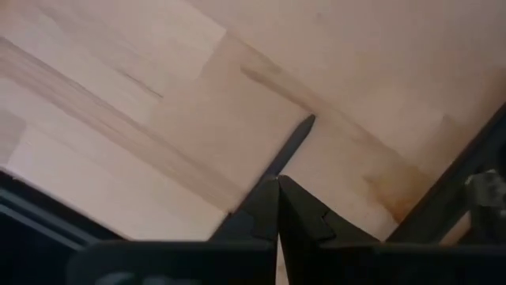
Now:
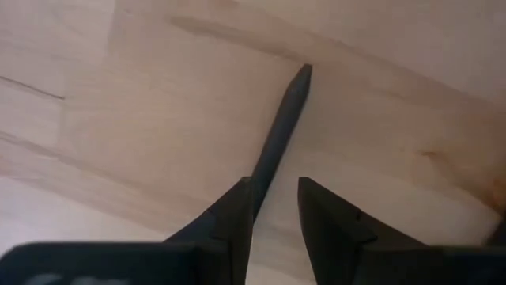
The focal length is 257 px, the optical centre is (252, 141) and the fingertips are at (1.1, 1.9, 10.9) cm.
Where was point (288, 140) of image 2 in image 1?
[290, 158]
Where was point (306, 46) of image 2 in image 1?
[315, 103]
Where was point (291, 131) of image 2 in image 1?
[293, 153]
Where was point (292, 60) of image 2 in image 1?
[305, 110]
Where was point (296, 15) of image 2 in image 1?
[314, 86]
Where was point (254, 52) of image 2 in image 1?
[285, 100]
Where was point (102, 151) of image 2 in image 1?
[177, 135]
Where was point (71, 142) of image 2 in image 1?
[158, 124]
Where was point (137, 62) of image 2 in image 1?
[215, 87]
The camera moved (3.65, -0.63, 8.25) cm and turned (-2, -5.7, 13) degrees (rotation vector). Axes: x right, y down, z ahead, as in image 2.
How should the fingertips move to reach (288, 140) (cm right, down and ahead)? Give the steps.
Match in image 1: (290, 158)
Lens distortion: small
With the camera's turn undone = (290, 158) rotated by (2, 5.7, -13) degrees = (318, 137)
Disparity in x = 318 − 288 = 30 px
Pixels from centre = 318 − 252 = 66 px
Depth = (focal length × move right − pixels from centre × move ahead) / disparity = (257 × 3.65 − 66 × 8.25) / 30 = (938.05 − 544.5) / 30 = 393.55 / 30 = 13.1 cm
Right of the camera = (x − centre x) × depth / focal length = (288 − 252) × 13.1 / 257 = 1.8 cm
Down from the camera = (y − centre y) × depth / focal length = (140 − 141) × 13.1 / 257 = -0.1 cm
From the fingertips = (right, down, depth) − fingertips = (1.8, -0.1, 13.1) − (1.1, 1.9, 10.9) = (0.7, -2.0, 2.2) cm
Between the fingers? no
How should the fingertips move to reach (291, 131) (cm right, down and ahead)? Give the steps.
Match in image 1: (293, 153)
Lens distortion: small
With the camera's turn undone = (293, 153) rotated by (2, 5.7, -13) degrees = (320, 132)
Disparity in x = 320 − 291 = 29 px
Pixels from centre = 320 − 252 = 68 px
Depth = (focal length × move right − pixels from centre × move ahead) / disparity = (257 × 3.65 − 68 × 8.25) / 29 = (938.05 − 561) / 29 = 377.05 / 29 = 13.0 cm
Right of the camera = (x − centre x) × depth / focal length = (291 − 252) × 13.0 / 257 = 2.0 cm
Down from the camera = (y − centre y) × depth / focal length = (131 − 141) × 13.0 / 257 = -0.5 cm
From the fingertips = (right, down, depth) − fingertips = (2.0, -0.5, 13.0) − (1.1, 1.9, 10.9) = (0.9, -2.4, 2.1) cm
Between the fingers? no
